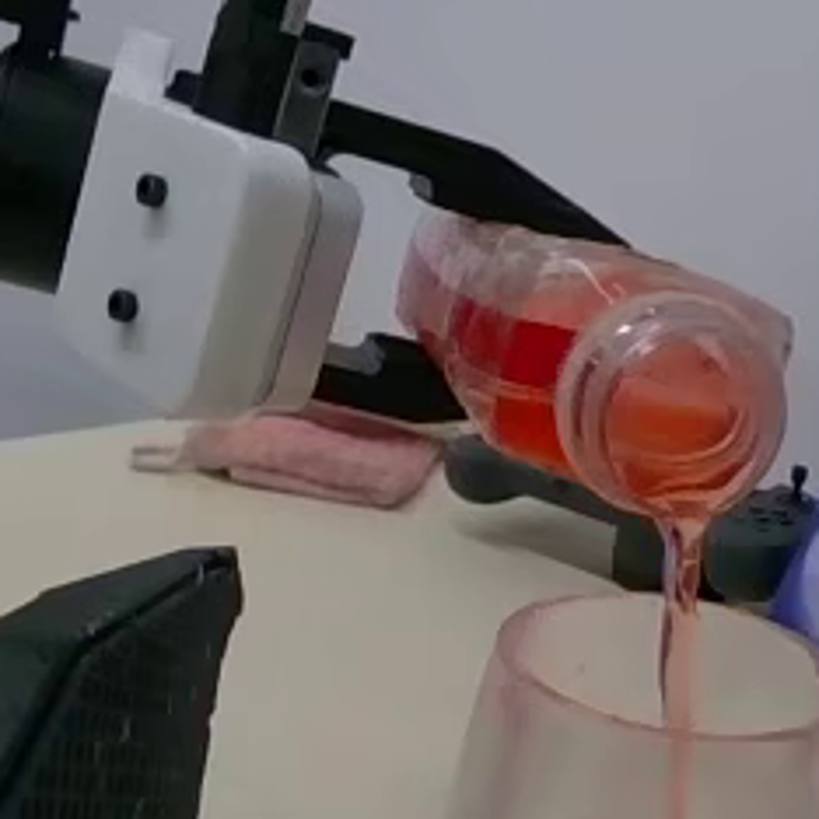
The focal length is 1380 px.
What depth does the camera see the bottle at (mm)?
254
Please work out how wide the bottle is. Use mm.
47
